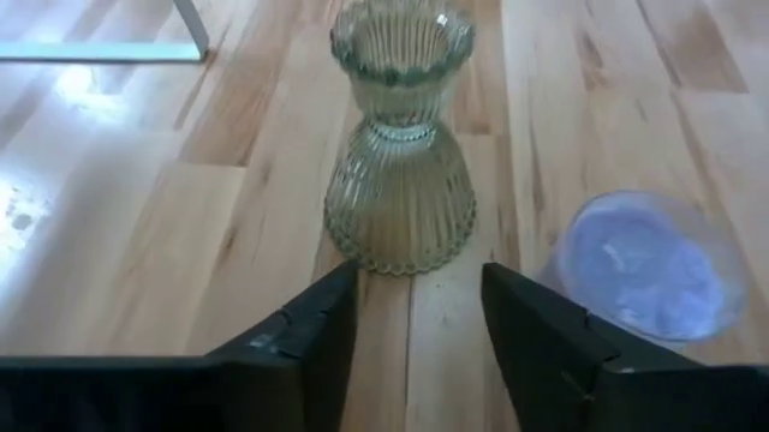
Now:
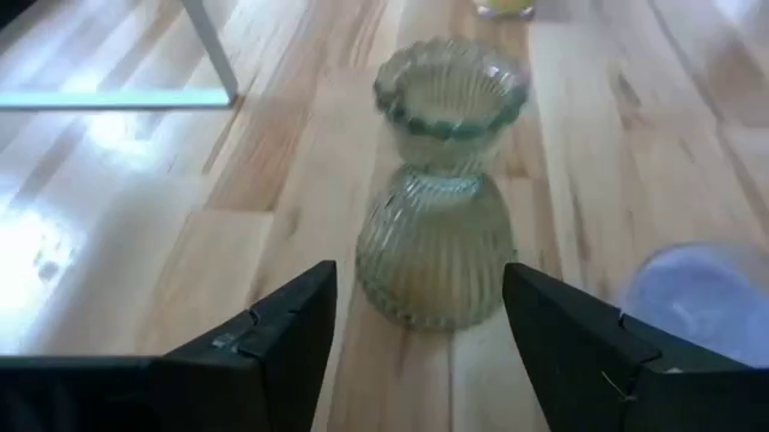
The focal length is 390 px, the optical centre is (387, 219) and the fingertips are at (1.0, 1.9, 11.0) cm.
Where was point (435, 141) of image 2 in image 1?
[390, 90]
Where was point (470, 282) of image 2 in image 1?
[427, 228]
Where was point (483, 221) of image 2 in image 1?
[439, 169]
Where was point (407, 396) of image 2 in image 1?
[369, 335]
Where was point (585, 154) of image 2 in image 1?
[547, 113]
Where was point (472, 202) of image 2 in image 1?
[429, 150]
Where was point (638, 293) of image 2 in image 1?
[577, 235]
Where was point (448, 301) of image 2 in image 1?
[408, 247]
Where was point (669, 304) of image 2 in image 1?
[604, 245]
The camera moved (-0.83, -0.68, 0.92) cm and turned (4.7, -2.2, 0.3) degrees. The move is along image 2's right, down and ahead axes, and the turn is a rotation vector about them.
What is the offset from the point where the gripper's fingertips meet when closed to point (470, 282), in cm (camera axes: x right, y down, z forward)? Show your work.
In image 1: (427, 228)
Lens distortion: small
Without the rotation = (427, 228) rotated by (-4.7, 2.2, -0.3) degrees = (443, 260)
Disparity in x = 443 − 470 = -27 px
Pixels from centre = 443 − 387 = 56 px
Depth = (focal length × move right − pixels from centre × move ahead) ÷ disparity = (390 × (-0.83) − 56 × 0.92) ÷ (-27) = (-323.7 − 51.52) ÷ (-27) = -375.22 ÷ (-27) = 13.9 cm
Right of the camera = (x − centre x) × depth ÷ focal length = (470 − 387) × 13.9 ÷ 390 = 3.0 cm
Down from the camera = (y − centre y) × depth ÷ focal length = (282 − 219) × 13.9 ÷ 390 = 2.2 cm
Offset = (right, down, depth) − fingertips = (3.0, 2.2, 13.9) − (1.0, 1.9, 11.0) = (2.0, 0.3, 2.9) cm
Between the fingers? no
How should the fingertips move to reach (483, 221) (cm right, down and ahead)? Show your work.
In image 1: (439, 169)
Lens distortion: small
Without the rotation = (439, 169) rotated by (-4.7, 2.2, -0.3) degrees = (454, 201)
Disparity in x = 454 − 483 = -29 px
Pixels from centre = 454 − 387 = 67 px
Depth = (focal length × move right − pixels from centre × move ahead) ÷ disparity = (390 × (-0.83) − 67 × 0.92) ÷ (-29) = (-323.7 − 61.64) ÷ (-29) = -385.34 ÷ (-29) = 13.3 cm
Right of the camera = (x − centre x) × depth ÷ focal length = (483 − 387) × 13.3 ÷ 390 = 3.3 cm
Down from the camera = (y − centre y) × depth ÷ focal length = (221 − 219) × 13.3 ÷ 390 = 0.1 cm
Offset = (right, down, depth) − fingertips = (3.3, 0.1, 13.3) − (1.0, 1.9, 11.0) = (2.3, -1.8, 2.3) cm
Between the fingers? no
